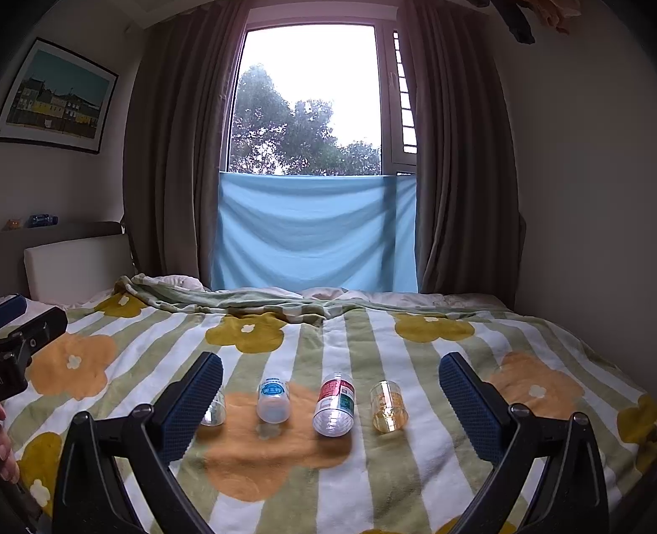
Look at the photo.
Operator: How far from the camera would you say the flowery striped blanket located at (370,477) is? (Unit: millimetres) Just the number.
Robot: 240
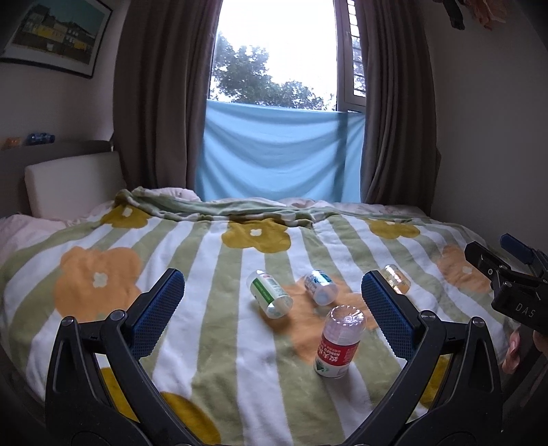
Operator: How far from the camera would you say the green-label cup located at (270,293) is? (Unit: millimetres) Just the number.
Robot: 384
